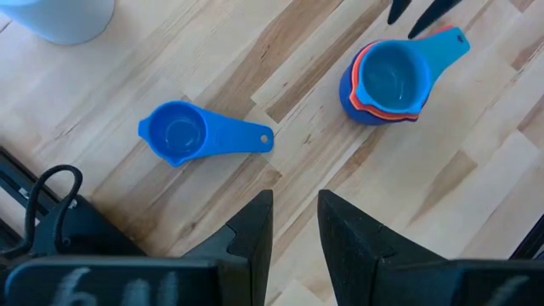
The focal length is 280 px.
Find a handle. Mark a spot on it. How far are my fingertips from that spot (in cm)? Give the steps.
Where the fingertips would meet: pixel (299, 203), depth ≈ 11.0 cm
Handle: pixel (235, 136), depth ≈ 29.1 cm
Forward = object depth - fingertip depth = 29.1 - 11.0 = 18.1 cm
Right of the fingertips ≈ -5.1 cm
Down from the fingertips ≈ -3.9 cm
Straight-line distance = √(forward² + right² + down²) = √(18.1² + (-5.1)² + (-3.9)²) = 19.2 cm
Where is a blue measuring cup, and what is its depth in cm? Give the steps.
Position in the image: (403, 67)
Edge pixels: (380, 41), (434, 84)
Apparent size = √((434 - 380)² + (84 - 41)²) = 69 px
Real size ≈ 6.7 cm
Distance = focal length × real size / apparent size = 280 × 6.7 / 69 = 27.2 cm
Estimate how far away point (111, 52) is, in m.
0.307
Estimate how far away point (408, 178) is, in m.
0.328
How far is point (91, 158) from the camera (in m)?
0.300
